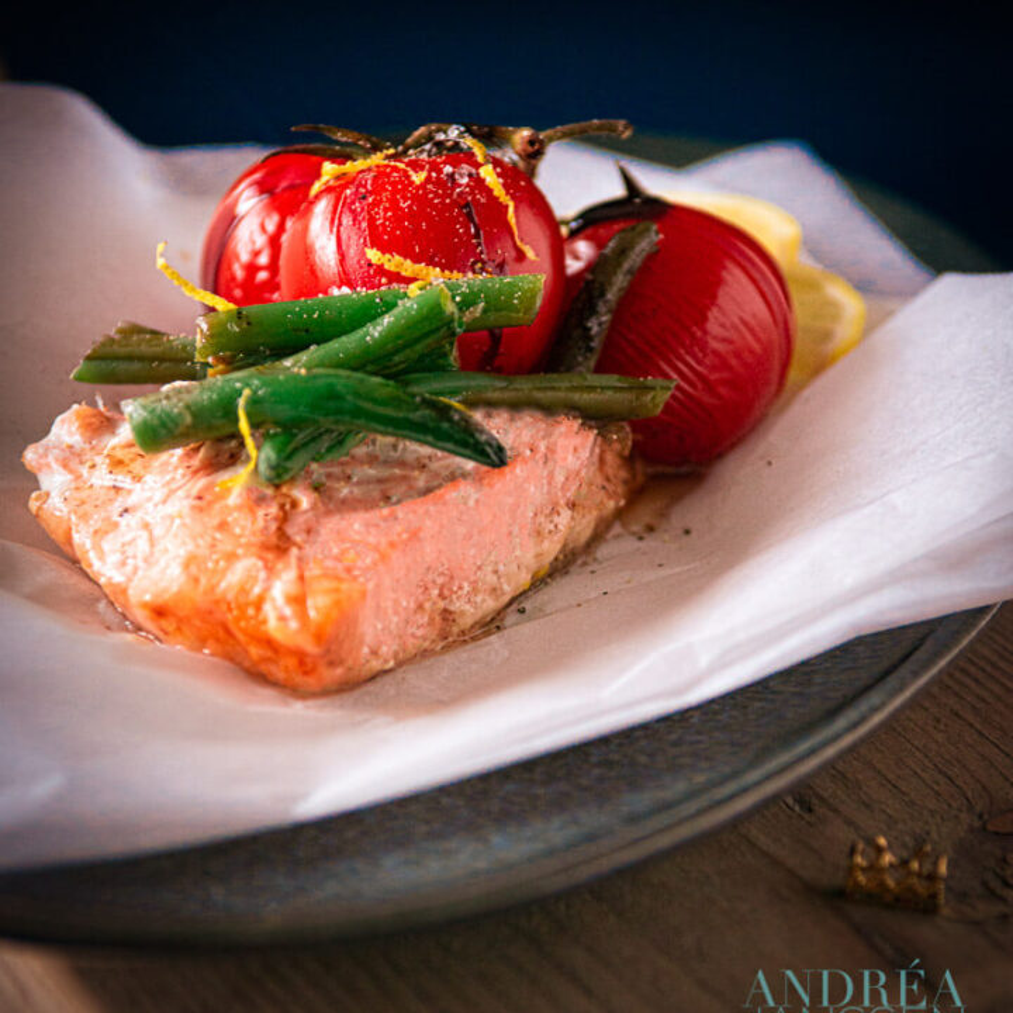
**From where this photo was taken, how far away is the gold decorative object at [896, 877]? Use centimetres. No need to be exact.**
24 cm

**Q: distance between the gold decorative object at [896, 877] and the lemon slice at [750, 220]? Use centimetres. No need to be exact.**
19 cm

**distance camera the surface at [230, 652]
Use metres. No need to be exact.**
0.26 m

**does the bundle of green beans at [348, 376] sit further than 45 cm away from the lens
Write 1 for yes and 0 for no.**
0

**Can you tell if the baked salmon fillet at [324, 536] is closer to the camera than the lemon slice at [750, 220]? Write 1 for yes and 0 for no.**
1

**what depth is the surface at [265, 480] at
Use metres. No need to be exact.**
0.26 m

